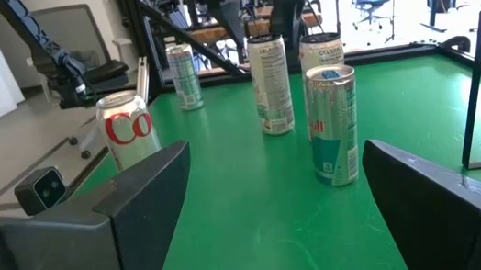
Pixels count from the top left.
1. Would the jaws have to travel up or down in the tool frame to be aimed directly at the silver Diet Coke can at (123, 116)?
To aim directly at the silver Diet Coke can at (123, 116), the end effector must shift, in its own frame, down.
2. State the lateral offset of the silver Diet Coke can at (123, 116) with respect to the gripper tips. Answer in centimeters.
For the silver Diet Coke can at (123, 116): 17.7cm left.
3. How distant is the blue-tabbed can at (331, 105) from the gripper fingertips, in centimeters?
approx 22.4cm
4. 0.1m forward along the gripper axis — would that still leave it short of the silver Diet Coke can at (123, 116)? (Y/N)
Y
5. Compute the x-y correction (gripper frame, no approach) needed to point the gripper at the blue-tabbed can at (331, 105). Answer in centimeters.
The in-plane displacement from the gripper axis to the blue-tabbed can at (331, 105) amounts to 7.1cm right and 5.6cm down.
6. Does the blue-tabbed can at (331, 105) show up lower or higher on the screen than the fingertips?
The blue-tabbed can at (331, 105) is higher in the image.
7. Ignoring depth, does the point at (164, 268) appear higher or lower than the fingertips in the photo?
In the photo, the point at (164, 268) appears lower than the fingertips.
